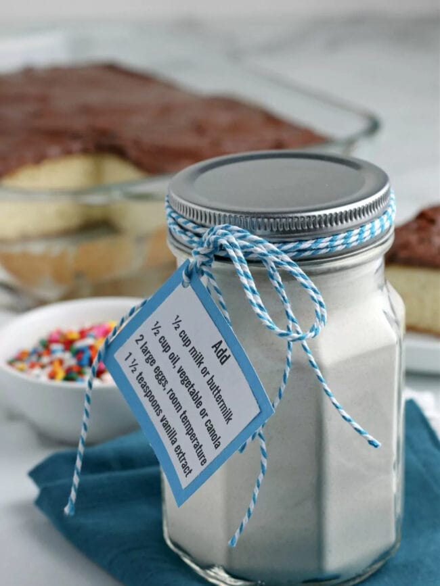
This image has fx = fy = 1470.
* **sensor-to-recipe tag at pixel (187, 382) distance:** 534 millimeters
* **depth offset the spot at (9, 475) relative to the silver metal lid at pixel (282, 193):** 149 millimeters
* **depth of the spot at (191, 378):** 532 millimeters
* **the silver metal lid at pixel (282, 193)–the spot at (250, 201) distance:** 15 millimeters
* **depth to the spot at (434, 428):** 686 millimeters
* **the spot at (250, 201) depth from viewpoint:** 534 millimeters
